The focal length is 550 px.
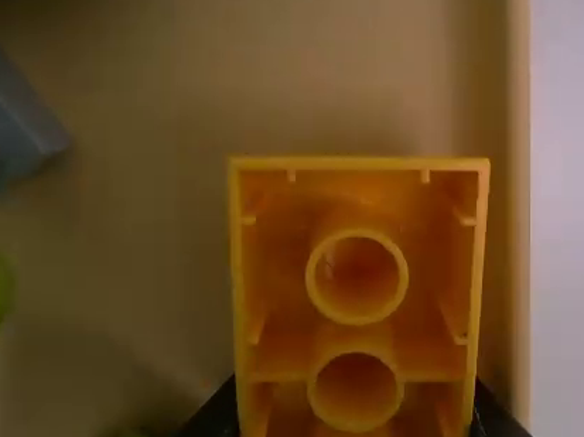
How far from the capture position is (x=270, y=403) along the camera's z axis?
0.083 metres

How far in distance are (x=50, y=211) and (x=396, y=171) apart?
0.200 feet

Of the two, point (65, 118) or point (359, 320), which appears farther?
point (65, 118)

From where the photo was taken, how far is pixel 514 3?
85 mm

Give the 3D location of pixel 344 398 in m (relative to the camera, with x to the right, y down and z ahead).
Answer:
(0.007, 0.025, 0.078)

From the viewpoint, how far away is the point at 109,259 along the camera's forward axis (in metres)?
0.100

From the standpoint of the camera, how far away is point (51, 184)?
97 mm

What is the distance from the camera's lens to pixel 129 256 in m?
0.100

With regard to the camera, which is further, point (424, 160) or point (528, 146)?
point (528, 146)

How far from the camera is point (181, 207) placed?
97mm

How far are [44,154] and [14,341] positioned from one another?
1.56 inches

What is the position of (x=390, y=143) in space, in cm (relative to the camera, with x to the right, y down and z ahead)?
(1.7, -1.3, 9.2)

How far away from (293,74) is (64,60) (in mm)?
37

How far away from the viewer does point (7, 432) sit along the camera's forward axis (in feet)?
0.365

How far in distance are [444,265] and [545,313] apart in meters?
0.037

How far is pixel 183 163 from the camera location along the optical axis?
95 millimetres

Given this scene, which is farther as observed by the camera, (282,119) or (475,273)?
(282,119)
